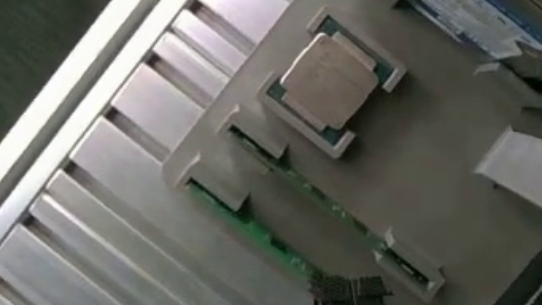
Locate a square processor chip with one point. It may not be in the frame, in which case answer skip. 328,86
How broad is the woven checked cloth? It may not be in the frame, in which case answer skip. skip
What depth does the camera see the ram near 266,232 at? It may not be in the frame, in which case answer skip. About 0.346m.
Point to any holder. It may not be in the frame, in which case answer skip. 415,135
